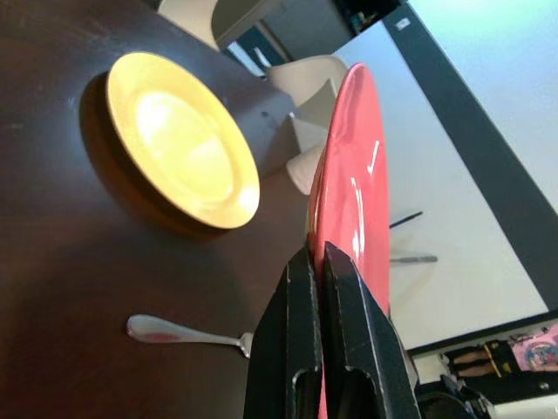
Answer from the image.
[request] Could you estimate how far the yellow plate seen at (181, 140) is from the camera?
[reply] 15.4 inches
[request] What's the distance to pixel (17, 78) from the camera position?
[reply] 10.1 inches
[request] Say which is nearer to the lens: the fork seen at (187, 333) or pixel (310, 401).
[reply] pixel (310, 401)
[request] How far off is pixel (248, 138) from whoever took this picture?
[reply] 21.9 inches
